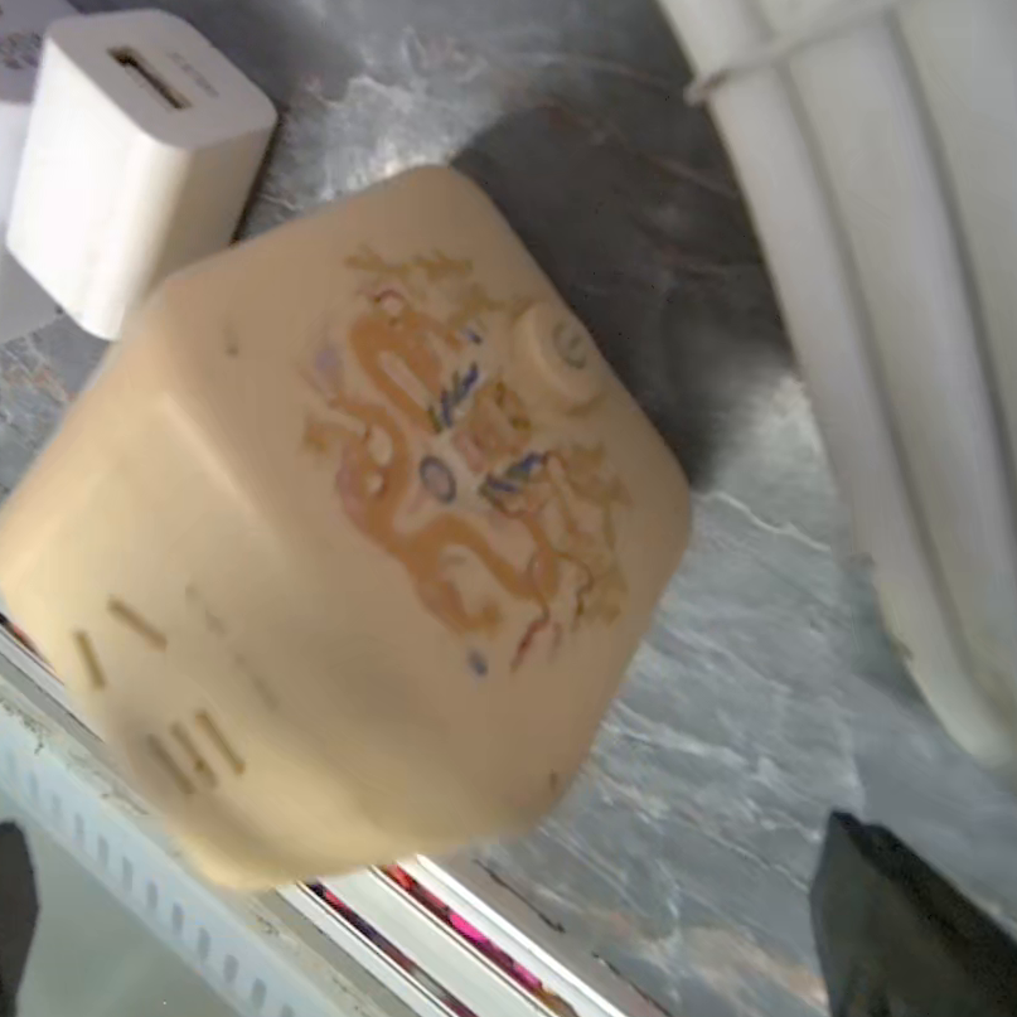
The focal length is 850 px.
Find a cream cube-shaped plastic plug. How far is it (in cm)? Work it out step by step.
Position in the image: (337, 531)
Endpoints: (158, 287), (548, 812)
Size in the image = √((548 - 158)² + (812 - 287)²) = 654 px
True size ≈ 5.5 cm
Depth = focal length × true size / size in the image = 850 × 5.5 / 654 = 7.1 cm
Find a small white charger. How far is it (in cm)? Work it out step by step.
Position in the image: (134, 170)
Endpoints: (22, 153), (250, 198)
Size in the image = √((250 - 22)² + (198 - 153)²) = 232 px
True size ≈ 3.1 cm
Depth = focal length × true size / size in the image = 850 × 3.1 / 232 = 11.4 cm
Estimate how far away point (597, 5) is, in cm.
9.5
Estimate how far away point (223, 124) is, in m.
0.11
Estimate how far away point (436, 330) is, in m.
0.09
